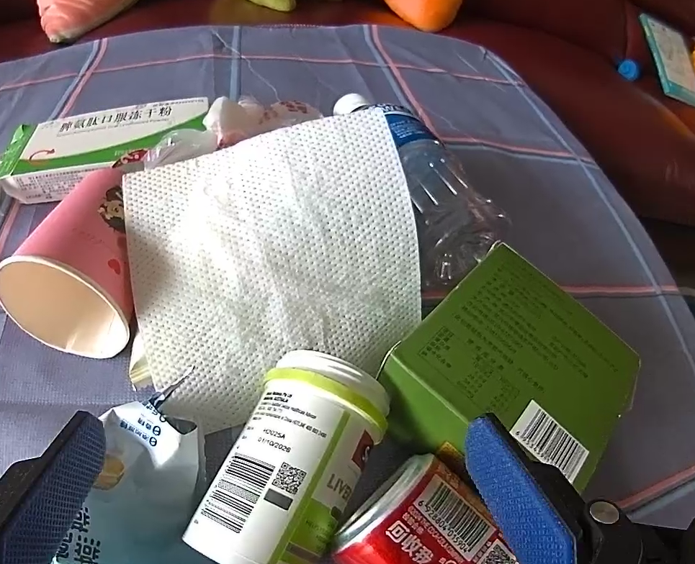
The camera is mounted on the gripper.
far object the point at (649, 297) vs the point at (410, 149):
The point at (649, 297).
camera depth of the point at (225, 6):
67.3 cm.
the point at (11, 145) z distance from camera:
25.6 cm.
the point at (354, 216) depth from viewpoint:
20.0 cm.
